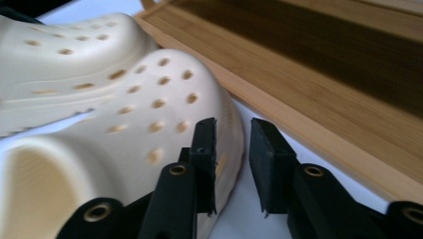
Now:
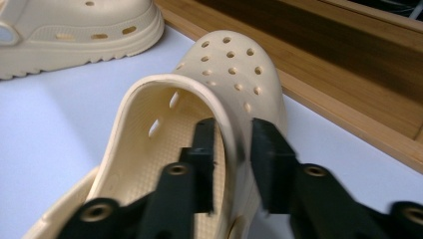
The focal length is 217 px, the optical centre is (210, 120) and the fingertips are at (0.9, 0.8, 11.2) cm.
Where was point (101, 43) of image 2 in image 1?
[87, 92]
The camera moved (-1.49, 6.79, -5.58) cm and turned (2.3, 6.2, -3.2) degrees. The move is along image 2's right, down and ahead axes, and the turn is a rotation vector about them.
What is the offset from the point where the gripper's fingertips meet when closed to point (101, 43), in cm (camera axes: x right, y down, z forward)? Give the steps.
Same point in image 1: (87, 92)
Lens distortion: small
With the camera's turn undone = (87, 92) rotated by (-2.3, -6.2, 3.2) degrees = (56, 91)
Disparity in y = 91 - 43 = 48 px
Pixels from centre = 91 - 120 = -29 px
Depth = (focal length * move down - pixels from centre * move ahead) / disparity = (217 * 6.79 - (-29) * (-5.58)) / 48 = (1473.43 - 161.82) / 48 = 1311.61 / 48 = 27.3 cm
Right of the camera ≈ -13.9 cm
Down from the camera ≈ -9.8 cm
From the fingertips = (right, down, depth) - fingertips = (-13.9, -9.8, 27.3) - (0.9, 0.8, 11.2) = (-14.8, -10.6, 16.1) cm
Between the fingers? no
